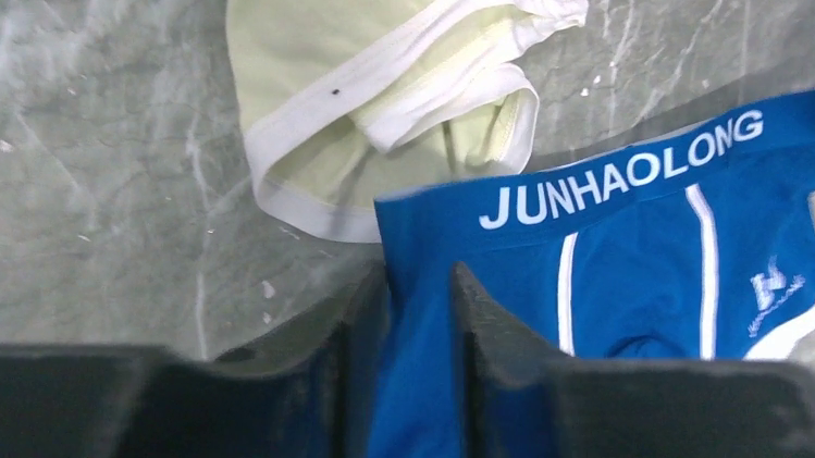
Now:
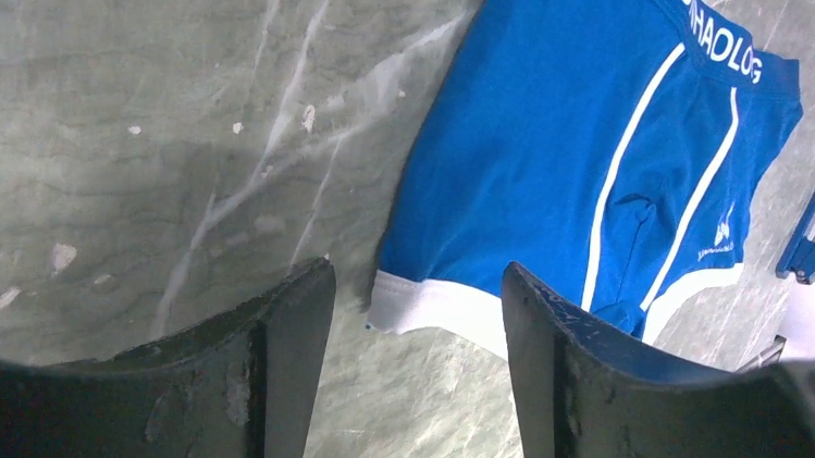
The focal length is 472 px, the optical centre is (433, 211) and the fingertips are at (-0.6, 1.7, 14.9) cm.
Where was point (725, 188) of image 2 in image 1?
[746, 266]
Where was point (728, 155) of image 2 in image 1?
[726, 242]
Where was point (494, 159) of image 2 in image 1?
[414, 443]
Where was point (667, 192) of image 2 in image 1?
[659, 319]
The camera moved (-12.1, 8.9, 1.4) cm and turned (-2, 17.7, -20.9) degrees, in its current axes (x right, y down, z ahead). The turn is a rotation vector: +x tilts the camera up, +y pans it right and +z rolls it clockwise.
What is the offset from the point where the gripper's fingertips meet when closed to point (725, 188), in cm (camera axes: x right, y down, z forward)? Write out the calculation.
In image 1: (746, 266)
Lens distortion: small
With the camera's turn undone = (746, 266) rotated by (2, -17.7, 20.9) degrees = (538, 313)
Parallax in x = 538 - 725 = -187 px
Pixels from centre = 538 - 433 = 105 px
Depth = (focal length * move right - pixels from centre * move ahead) / parallax = (472 * (-12.1) - 105 * 1.4) / (-187) = (-5711.2 - 147) / (-187) = -5858.2 / (-187) = 31.3 cm
Right of the camera ~ 19.6 cm
Down from the camera ~ -1.6 cm
From the fingertips = (right, down, depth) - fingertips = (19.6, -1.6, 31.3) - (-0.6, 1.7, 14.9) = (20.2, -3.3, 16.4) cm
Between the fingers? no
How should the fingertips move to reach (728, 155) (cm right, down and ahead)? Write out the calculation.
In image 1: (726, 242)
Lens distortion: small
With the camera's turn undone = (726, 242) rotated by (2, -17.7, 20.9) degrees = (531, 288)
Parallax in x = 531 - 728 = -197 px
Pixels from centre = 531 - 433 = 98 px
Depth = (focal length * move right - pixels from centre * move ahead) / parallax = (472 * (-12.1) - 98 * 1.4) / (-197) = (-5711.2 - 137.2) / (-197) = -5848.4 / (-197) = 29.7 cm
Right of the camera ~ 18.8 cm
Down from the camera ~ -3.6 cm
From the fingertips = (right, down, depth) - fingertips = (18.8, -3.6, 29.7) - (-0.6, 1.7, 14.9) = (19.4, -5.3, 14.8) cm
Between the fingers? no
